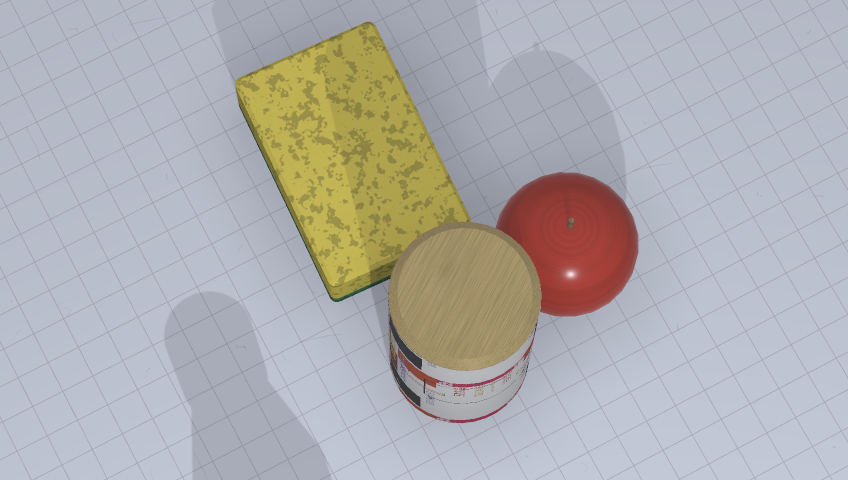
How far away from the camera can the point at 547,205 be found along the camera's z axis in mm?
1180

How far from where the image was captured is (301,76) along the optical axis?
122.4 centimetres

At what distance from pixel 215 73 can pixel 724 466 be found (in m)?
0.311

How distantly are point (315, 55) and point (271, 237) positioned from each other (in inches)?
3.54

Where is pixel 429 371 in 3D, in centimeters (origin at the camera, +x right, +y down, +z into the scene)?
(0.2, 5.7, 111.8)

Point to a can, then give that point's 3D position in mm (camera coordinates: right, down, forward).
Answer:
(462,321), at (16, 35, 1102)

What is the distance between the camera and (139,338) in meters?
1.224

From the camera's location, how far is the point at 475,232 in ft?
3.649

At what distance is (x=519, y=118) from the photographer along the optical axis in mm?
1255

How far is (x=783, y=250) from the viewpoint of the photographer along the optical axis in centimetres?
123.8

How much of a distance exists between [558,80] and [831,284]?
16.5cm

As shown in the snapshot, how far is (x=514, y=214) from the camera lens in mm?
1187

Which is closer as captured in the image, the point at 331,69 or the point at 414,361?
the point at 414,361

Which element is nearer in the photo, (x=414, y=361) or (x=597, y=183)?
(x=414, y=361)

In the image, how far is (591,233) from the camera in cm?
117.6

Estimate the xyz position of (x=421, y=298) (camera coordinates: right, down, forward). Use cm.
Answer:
(-0.1, 2.5, 110.4)

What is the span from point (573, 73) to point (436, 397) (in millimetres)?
193
